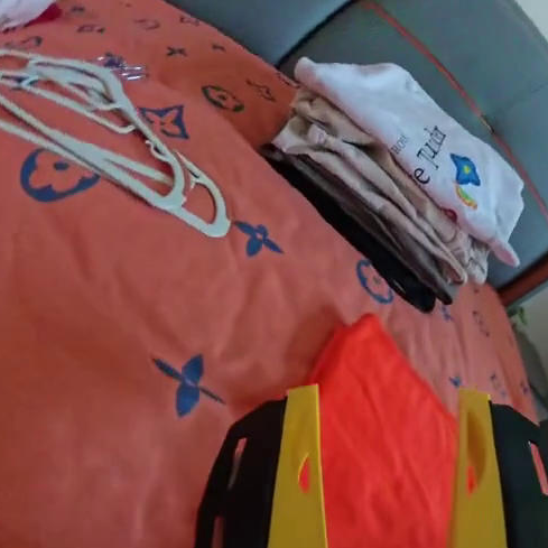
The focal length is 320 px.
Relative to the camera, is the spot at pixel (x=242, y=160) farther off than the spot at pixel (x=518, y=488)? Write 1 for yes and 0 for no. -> 1
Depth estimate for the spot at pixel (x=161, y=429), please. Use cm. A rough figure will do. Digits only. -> 14
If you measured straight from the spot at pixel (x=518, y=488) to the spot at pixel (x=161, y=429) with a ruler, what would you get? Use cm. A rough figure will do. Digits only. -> 15
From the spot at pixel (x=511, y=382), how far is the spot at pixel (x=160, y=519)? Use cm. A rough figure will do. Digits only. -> 61
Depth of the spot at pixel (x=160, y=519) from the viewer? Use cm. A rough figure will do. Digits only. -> 11
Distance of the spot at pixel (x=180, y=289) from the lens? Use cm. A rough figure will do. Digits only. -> 20
